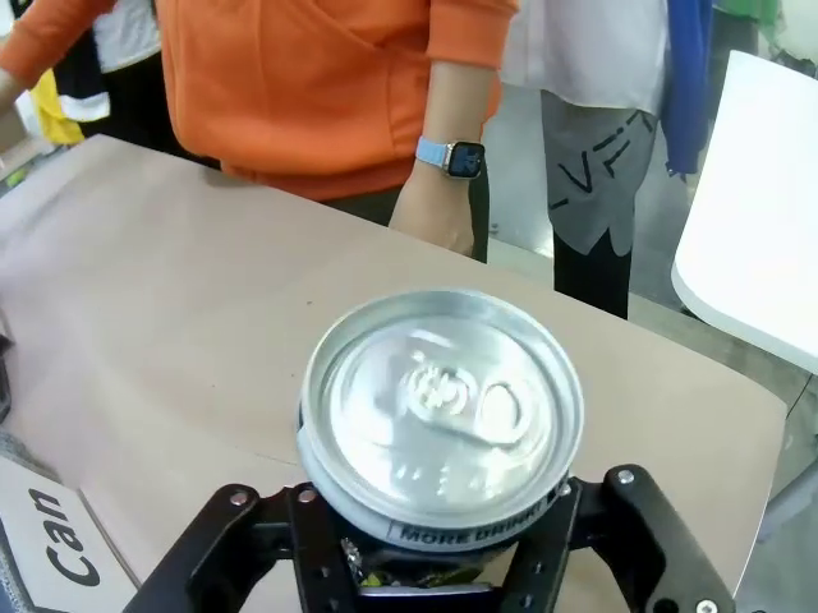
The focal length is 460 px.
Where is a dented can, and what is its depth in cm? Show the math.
Position in the image: (441, 420)
Edge pixels: (299, 421), (582, 421)
Size in the image = 582 − 299 = 283 px
Physical size ≈ 6.0 cm
Depth = focal length × physical size ÷ size in the image = 460 × 6.0 ÷ 283 = 9.8 cm
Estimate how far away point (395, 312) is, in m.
0.108
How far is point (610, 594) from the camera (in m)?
0.159
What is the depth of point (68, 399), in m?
0.275
